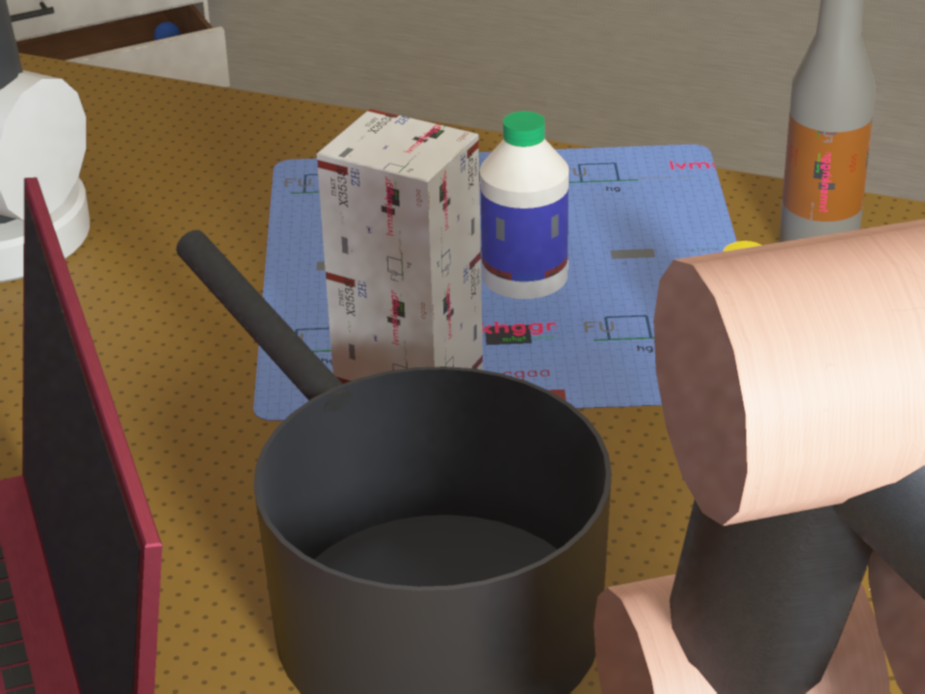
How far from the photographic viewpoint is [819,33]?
138.4 centimetres

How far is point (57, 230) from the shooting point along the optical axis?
1478mm

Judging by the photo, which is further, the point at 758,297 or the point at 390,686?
the point at 390,686

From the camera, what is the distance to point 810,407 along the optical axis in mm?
687

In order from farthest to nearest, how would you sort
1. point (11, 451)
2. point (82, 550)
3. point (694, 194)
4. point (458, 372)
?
point (694, 194) → point (11, 451) → point (458, 372) → point (82, 550)

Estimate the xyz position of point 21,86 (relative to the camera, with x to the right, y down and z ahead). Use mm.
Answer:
(-322, -190, 1426)

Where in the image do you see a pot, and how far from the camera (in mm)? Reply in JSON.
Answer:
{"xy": [422, 520], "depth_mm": 1230}

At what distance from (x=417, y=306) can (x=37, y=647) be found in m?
0.314

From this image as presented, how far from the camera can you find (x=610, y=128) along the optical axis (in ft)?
10.446

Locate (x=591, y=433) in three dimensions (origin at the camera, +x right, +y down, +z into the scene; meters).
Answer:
(0.074, 0.049, 1.121)

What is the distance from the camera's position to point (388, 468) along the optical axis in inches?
47.55

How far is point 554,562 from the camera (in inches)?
40.69

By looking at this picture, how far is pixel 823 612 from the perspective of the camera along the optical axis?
2.655 feet

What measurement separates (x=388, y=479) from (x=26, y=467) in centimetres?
23.2

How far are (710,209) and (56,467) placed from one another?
0.627 m

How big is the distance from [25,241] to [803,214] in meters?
0.588

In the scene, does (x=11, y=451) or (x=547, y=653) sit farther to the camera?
(x=11, y=451)

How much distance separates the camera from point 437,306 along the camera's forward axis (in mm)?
1240
